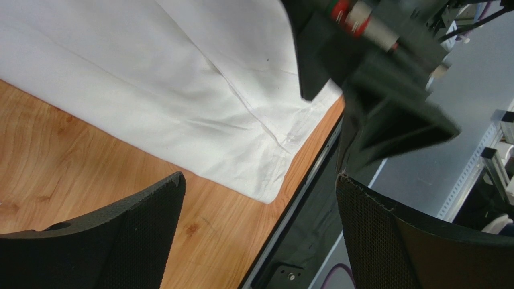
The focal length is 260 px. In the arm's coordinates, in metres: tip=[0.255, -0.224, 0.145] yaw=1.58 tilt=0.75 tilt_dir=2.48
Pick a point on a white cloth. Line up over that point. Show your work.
White cloth: at (102, 56)
Going straight down, the gripper lands at: (193, 128)
Gap right in the image ~ -0.069 m
Gap up in the image ~ 0.069 m
Image right, in the arm's axes = (cos(yaw), sin(yaw)) = (cos(1.58), sin(1.58)) = (-0.009, 1.000)
Image up, in the arm's axes = (-sin(yaw), cos(yaw)) = (-1.000, -0.009)
Move = gap right * image right + gap up * image up = -0.069 * (-0.009, 1.000) + 0.069 * (-1.000, -0.009) = (-0.068, -0.070) m
New position = tip + move = (0.255, -0.224) + (-0.068, -0.070) = (0.187, -0.294) m
Distance to move = sqrt((-0.068)**2 + (-0.070)**2) = 0.098 m
Lined up to begin with (within 0.02 m)? 0.098 >= 0.02, so no
